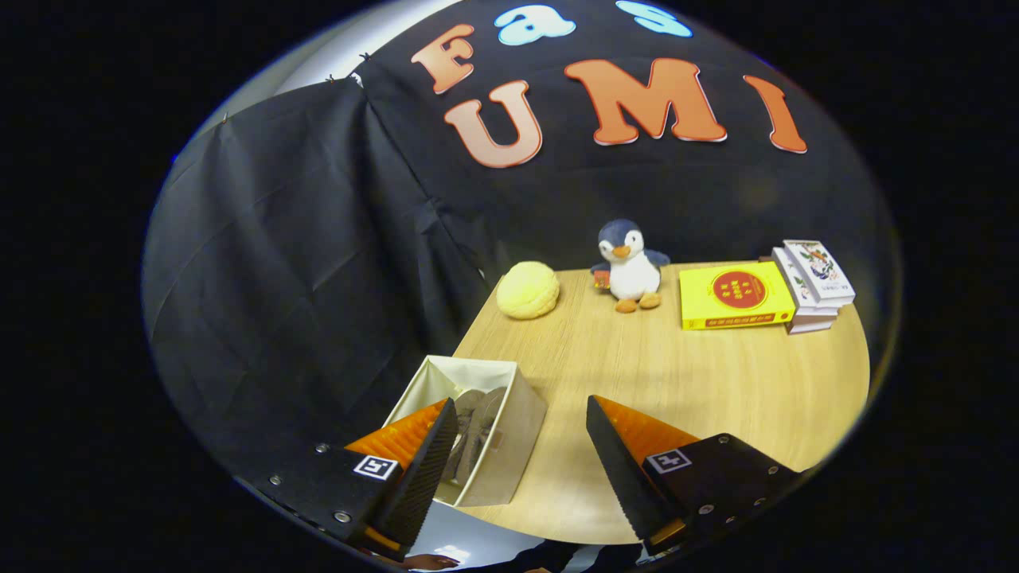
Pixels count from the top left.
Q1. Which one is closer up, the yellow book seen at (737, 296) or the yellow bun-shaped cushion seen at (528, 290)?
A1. yellow book

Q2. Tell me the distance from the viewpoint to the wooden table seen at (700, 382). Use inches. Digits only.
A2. 14.4

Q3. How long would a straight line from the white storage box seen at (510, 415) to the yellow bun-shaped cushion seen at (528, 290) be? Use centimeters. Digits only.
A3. 37.2

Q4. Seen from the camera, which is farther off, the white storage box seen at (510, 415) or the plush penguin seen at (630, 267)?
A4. plush penguin

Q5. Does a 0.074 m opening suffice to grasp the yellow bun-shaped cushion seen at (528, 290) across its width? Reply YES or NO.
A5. NO

